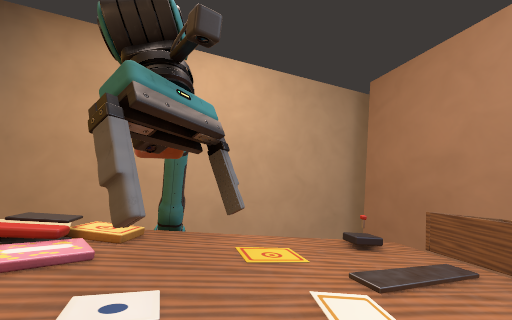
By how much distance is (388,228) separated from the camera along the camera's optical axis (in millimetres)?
2415

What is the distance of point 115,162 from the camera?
13.9 centimetres

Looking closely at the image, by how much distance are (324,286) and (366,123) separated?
3.268 meters

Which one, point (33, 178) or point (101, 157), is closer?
point (101, 157)

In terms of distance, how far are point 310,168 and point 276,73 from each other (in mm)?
1359

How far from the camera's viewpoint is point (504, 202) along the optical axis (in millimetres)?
1550

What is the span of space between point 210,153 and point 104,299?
30.8 centimetres

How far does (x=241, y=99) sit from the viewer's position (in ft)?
9.163

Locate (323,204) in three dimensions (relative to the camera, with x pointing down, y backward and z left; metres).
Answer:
(0.602, -2.977, -0.914)

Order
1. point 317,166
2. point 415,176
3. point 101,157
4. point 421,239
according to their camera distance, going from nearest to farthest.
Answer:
1. point 101,157
2. point 421,239
3. point 415,176
4. point 317,166

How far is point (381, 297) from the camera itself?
0.481 m

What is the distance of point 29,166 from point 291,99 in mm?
2957

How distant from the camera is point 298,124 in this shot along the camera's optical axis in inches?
117.34

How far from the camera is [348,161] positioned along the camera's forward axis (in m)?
3.145

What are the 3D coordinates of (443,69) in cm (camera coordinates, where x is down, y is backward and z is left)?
(-85.6, -208.0, -177.3)

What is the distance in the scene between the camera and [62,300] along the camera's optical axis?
13.60 inches

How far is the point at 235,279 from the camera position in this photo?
491 mm

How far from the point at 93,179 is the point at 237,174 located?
151.8 centimetres

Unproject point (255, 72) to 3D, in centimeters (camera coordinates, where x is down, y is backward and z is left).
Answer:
(-114.5, -287.7, 0.7)

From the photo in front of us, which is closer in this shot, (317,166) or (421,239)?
(421,239)

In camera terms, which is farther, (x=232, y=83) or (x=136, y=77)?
(x=232, y=83)

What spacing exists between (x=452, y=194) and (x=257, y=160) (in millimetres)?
1906

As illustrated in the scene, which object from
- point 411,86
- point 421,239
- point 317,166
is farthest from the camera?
point 317,166
